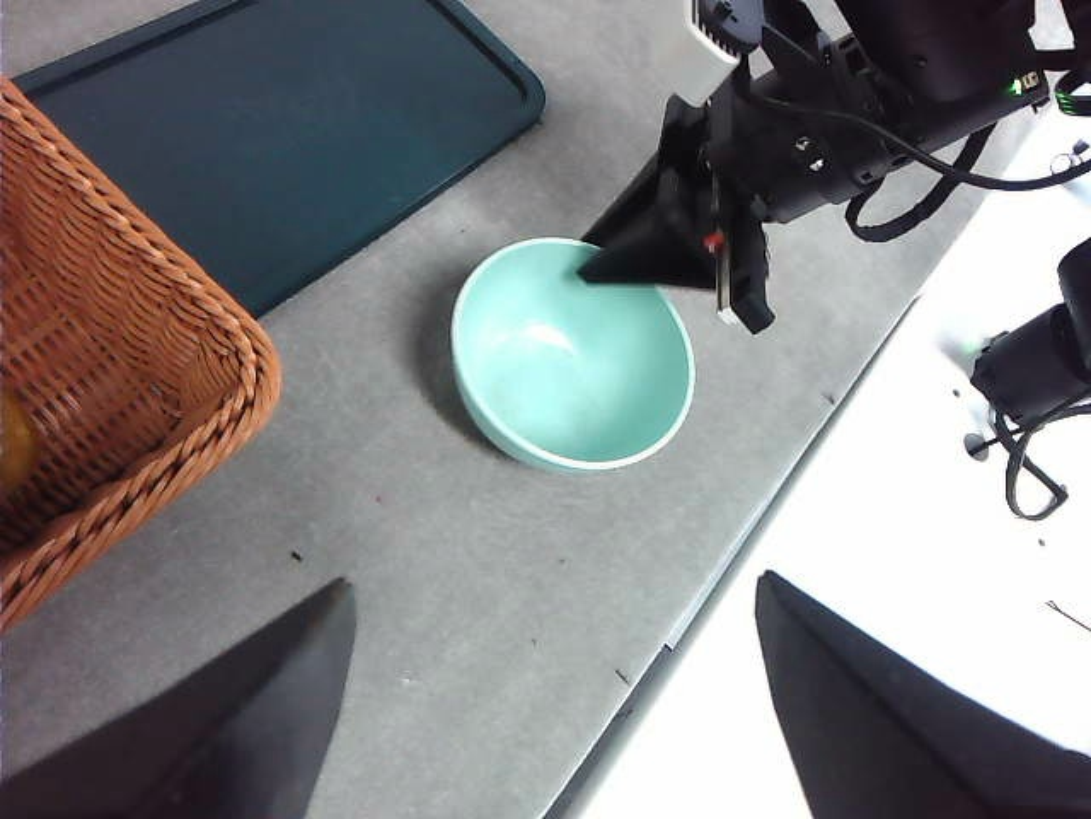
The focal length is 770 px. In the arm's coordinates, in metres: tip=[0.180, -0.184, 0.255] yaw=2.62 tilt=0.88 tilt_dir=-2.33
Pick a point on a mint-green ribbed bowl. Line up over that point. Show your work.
Mint-green ribbed bowl: pixel (573, 371)
Going straight down, the gripper lands at: (407, 737)
Offset right in the picture ~ 0.071 m
Offset up in the picture ~ 0.183 m
Picture right, in the arm's axes = (cos(yaw), sin(yaw)) = (cos(2.62), sin(2.62)) = (-0.867, 0.498)
Picture up, in the arm's axes = (-sin(yaw), cos(yaw)) = (-0.498, -0.867)
Move = offset right * picture right + offset up * picture up = 0.071 * (-0.867, 0.498) + 0.183 * (-0.498, -0.867) = (-0.153, -0.123) m
Target = tip + move = (0.180, -0.184) + (-0.153, -0.123) = (0.027, -0.307) m
Distance to move = sqrt((-0.153)**2 + (-0.123)**2) = 0.196 m
Lined up to begin with (within 0.02 m)? 0.196 >= 0.02, so no
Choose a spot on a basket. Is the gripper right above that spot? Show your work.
Basket: pixel (142, 374)
Going straight down, the gripper lands at: (407, 737)
Offset right in the picture ~ -0.128 m
Offset up in the picture ~ 0.140 m
Picture right, in the arm's axes = (cos(yaw), sin(yaw)) = (cos(2.62), sin(2.62)) = (-0.867, 0.498)
Picture up, in the arm's axes = (-sin(yaw), cos(yaw)) = (-0.498, -0.867)
Move = offset right * picture right + offset up * picture up = -0.128 * (-0.867, 0.498) + 0.140 * (-0.498, -0.867) = (0.041, -0.185) m
Target = tip + move = (0.180, -0.184) + (0.041, -0.185) = (0.221, -0.369) m
Distance to move = sqrt(0.041**2 + (-0.185)**2) = 0.189 m
Lined up (within 0.02 m)? 0.189 >= 0.02, so no
